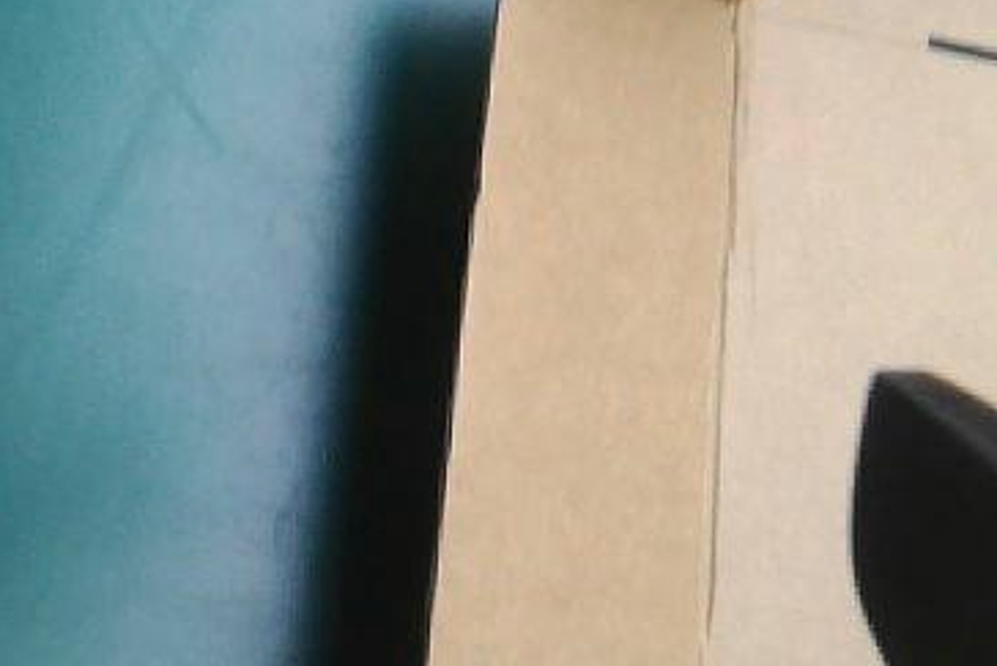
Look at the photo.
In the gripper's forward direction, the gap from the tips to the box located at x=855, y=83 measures 25 cm.
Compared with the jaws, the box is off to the right.
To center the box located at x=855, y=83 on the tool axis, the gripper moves 14 cm to the right and 5 cm down.
